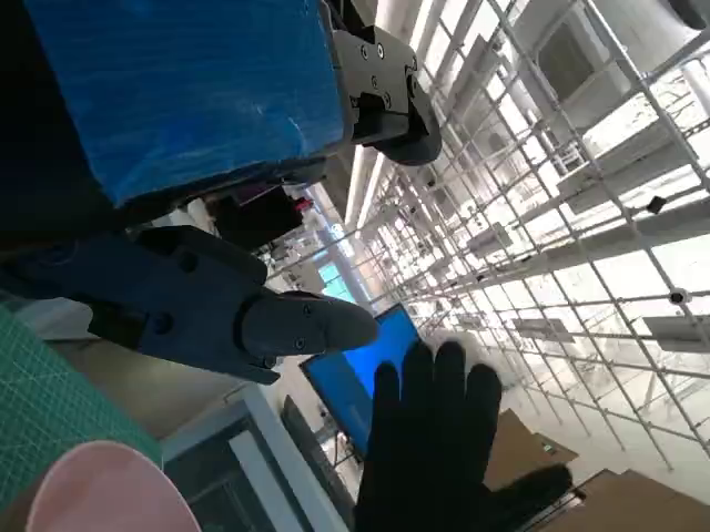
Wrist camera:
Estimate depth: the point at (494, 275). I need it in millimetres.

Around 5234 millimetres.

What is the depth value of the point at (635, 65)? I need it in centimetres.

Around 245.4 centimetres.

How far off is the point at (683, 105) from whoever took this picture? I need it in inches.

Around 96.0 inches.

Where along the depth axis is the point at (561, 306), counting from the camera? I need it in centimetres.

Around 448.9 centimetres.

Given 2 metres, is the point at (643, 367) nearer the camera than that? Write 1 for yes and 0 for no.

0

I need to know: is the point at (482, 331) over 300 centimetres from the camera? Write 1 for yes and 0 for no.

1

